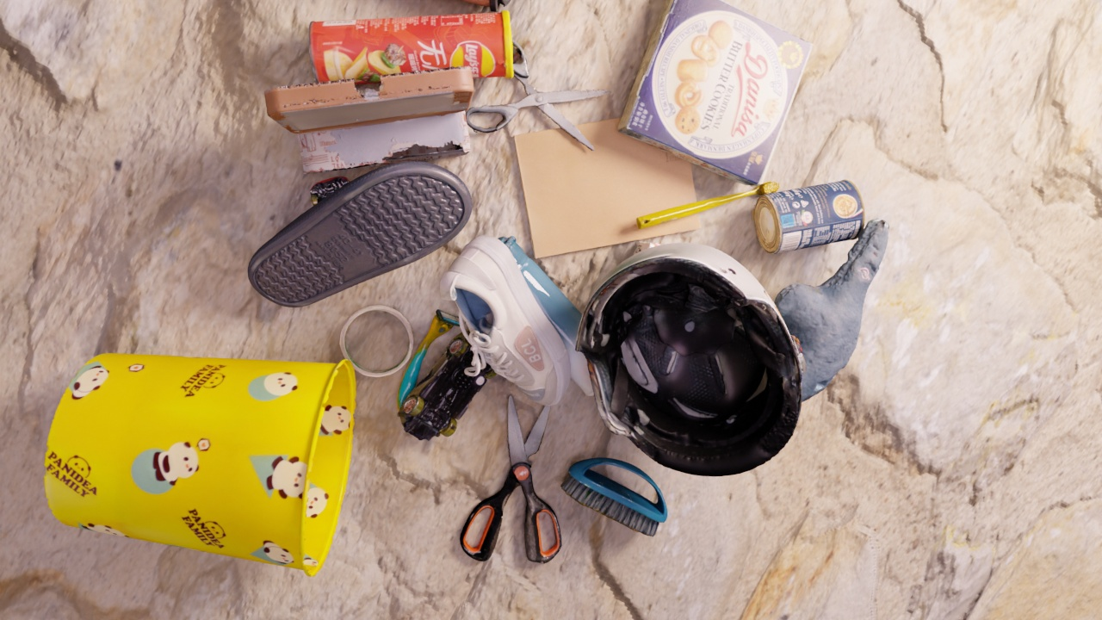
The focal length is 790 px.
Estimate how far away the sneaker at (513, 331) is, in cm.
88.6
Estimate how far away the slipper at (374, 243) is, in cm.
85.8
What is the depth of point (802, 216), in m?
0.927
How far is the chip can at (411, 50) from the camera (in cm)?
86.2
